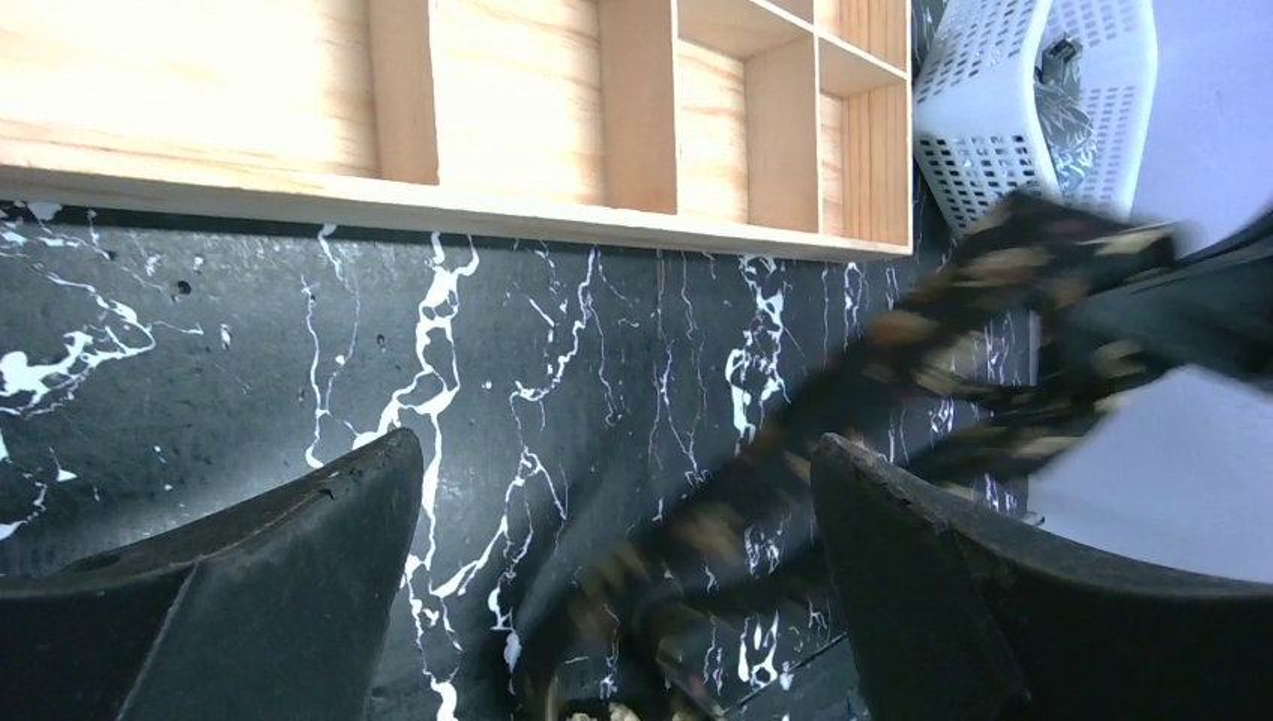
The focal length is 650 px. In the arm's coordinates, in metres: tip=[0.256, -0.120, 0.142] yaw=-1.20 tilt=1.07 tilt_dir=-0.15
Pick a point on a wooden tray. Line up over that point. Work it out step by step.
Wooden tray: at (665, 123)
Where the gripper would land: (386, 410)
Error right in the picture ≈ 0.100 m
Error up in the picture ≈ 0.119 m
Picture right, in the arm's axes = (cos(yaw), sin(yaw)) = (cos(-1.20), sin(-1.20)) = (0.362, -0.932)
Picture up, in the arm's axes = (-sin(yaw), cos(yaw)) = (0.932, 0.362)
Move = error right × picture right + error up × picture up = 0.100 × (0.362, -0.932) + 0.119 × (0.932, 0.362) = (0.147, -0.050) m
Goal = tip + move = (0.256, -0.120) + (0.147, -0.050) = (0.403, -0.170) m
Distance to move = √(0.147² + (-0.050)²) = 0.155 m
Already lined up (within 0.02 m)? 0.155 ≥ 0.02, so no
